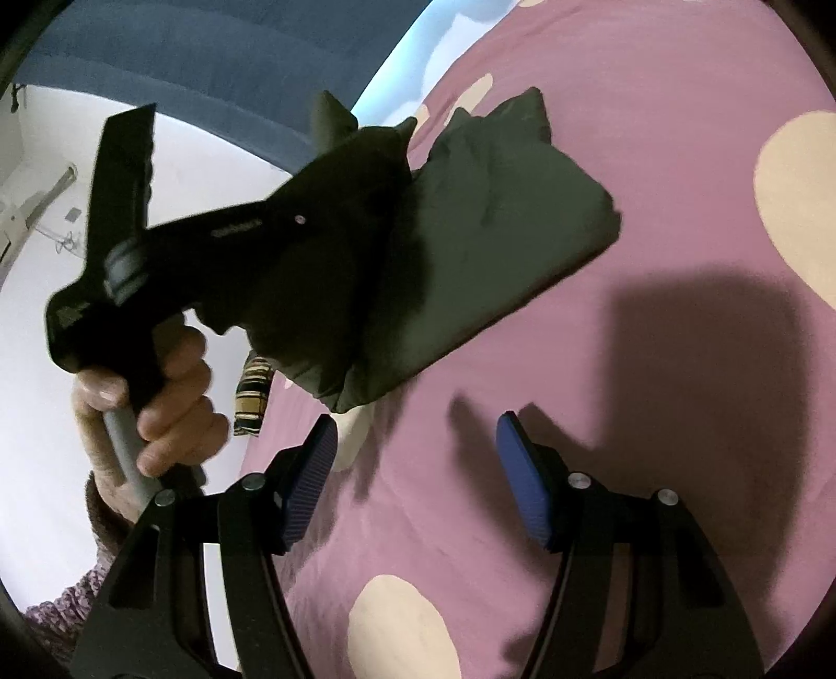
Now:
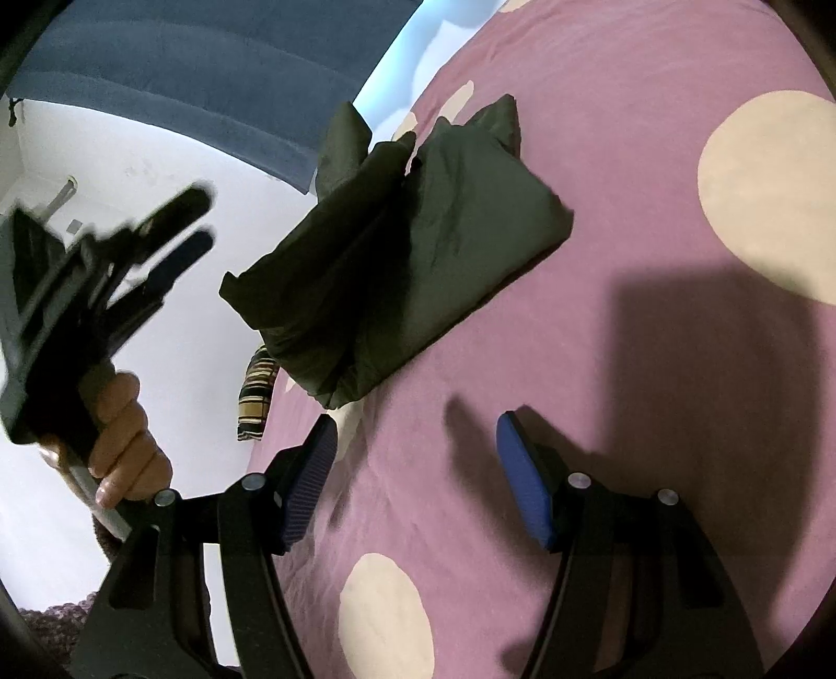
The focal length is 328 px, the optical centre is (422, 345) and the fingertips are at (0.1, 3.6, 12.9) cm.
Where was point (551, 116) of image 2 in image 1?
[586, 110]
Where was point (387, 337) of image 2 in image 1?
[403, 340]
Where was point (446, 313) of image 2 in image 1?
[477, 316]
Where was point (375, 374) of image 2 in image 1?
[389, 378]
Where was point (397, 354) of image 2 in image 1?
[415, 358]
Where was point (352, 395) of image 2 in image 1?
[361, 399]
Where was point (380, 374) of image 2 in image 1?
[394, 379]
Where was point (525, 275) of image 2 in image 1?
[568, 278]
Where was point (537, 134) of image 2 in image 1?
[570, 128]
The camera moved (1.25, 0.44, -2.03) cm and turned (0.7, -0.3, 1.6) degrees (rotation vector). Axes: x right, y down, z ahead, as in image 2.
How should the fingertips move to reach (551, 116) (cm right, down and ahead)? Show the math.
Match in image 1: (586, 110)
Lens distortion: too large to triangulate
Depth by eye ≈ 16.7 cm
Right of the camera ≈ 8.7 cm
Down from the camera ≈ -15.4 cm
Offset = (right, down, depth) − fingertips = (8.7, -15.4, 16.7) − (0.1, 3.6, 12.9) = (8.6, -19.0, 3.8) cm
If I closed now, would that point be between the fingertips? no
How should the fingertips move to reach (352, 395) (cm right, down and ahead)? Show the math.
Match in image 1: (361, 399)
Lens distortion: too large to triangulate
Depth by eye ≈ 27.0 cm
Right of the camera ≈ -5.9 cm
Down from the camera ≈ 4.2 cm
Offset = (right, down, depth) − fingertips = (-5.9, 4.2, 27.0) − (0.1, 3.6, 12.9) = (-6.0, 0.6, 14.1) cm
If I closed now, would that point be between the fingertips? no
